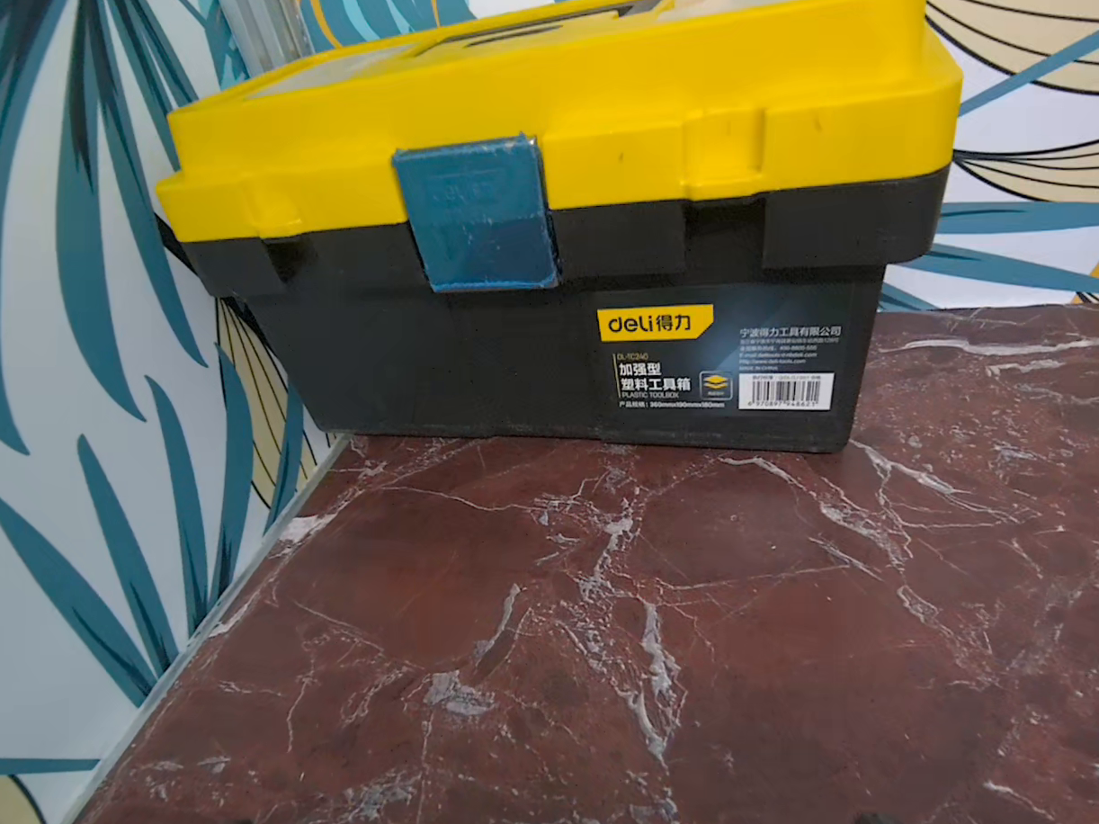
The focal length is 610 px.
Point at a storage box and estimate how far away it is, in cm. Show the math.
Pixel: (562, 219)
Endpoints: (165, 206), (939, 206)
Apparent size = 939 - 165 = 774 px
True size ~ 34.2 cm
Depth = focal length * true size / apparent size = 610 * 34.2 / 774 = 27.0 cm
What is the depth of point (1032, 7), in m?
0.314
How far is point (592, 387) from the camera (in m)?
0.319
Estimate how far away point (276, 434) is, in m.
0.432
